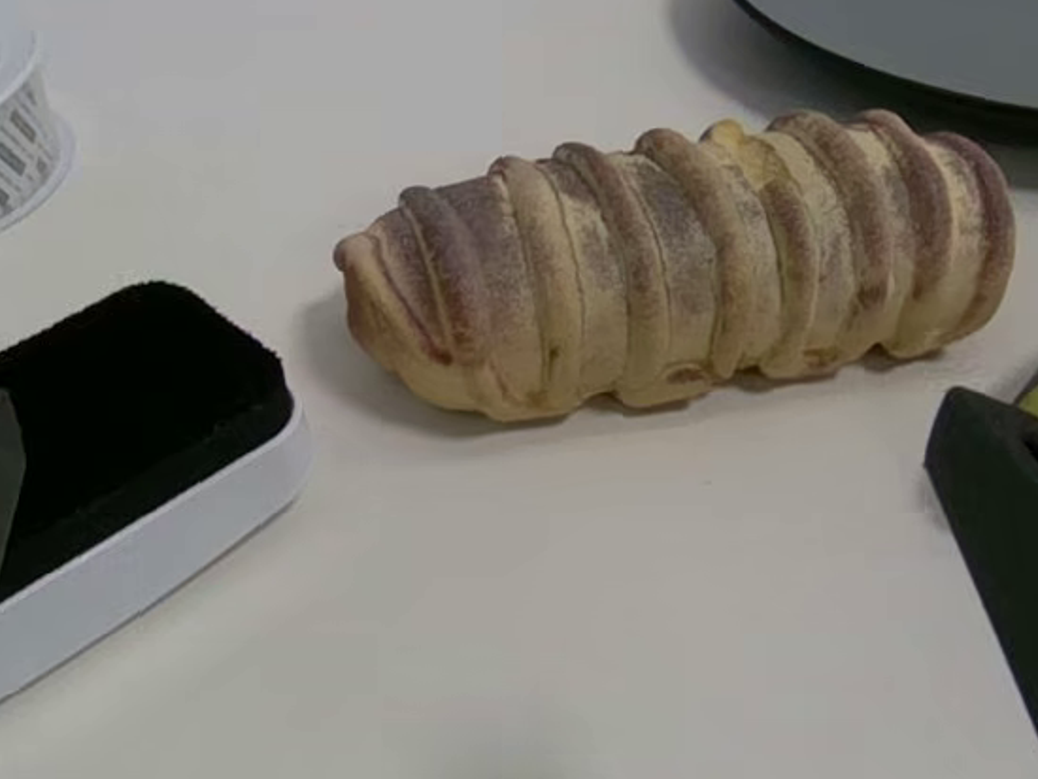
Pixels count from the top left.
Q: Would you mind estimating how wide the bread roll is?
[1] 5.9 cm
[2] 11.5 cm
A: 1
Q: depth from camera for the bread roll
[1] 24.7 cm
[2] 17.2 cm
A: 1
